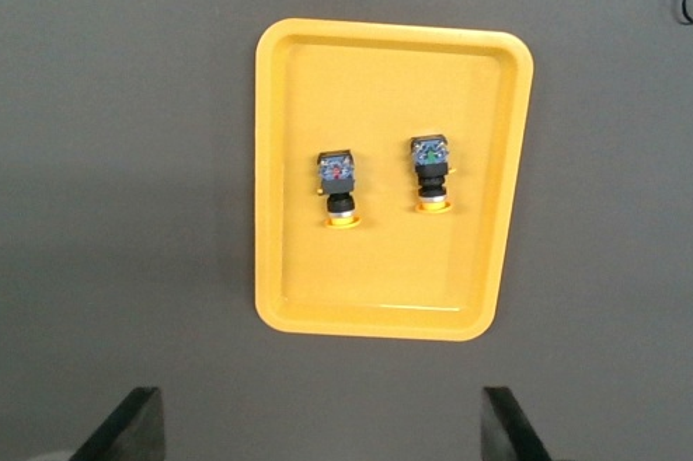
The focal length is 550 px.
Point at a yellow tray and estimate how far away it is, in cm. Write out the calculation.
Location: (341, 86)
Endpoints: (378, 335), (396, 25)
Size in the image = sqrt((396 - 378)**2 + (335 - 25)**2) = 311 px
Real size ~ 33.0 cm
Depth = focal length * real size / size in the image = 550 * 33.0 / 311 = 58.4 cm
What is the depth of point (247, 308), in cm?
63.2
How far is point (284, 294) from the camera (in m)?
0.621
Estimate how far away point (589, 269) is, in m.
0.613
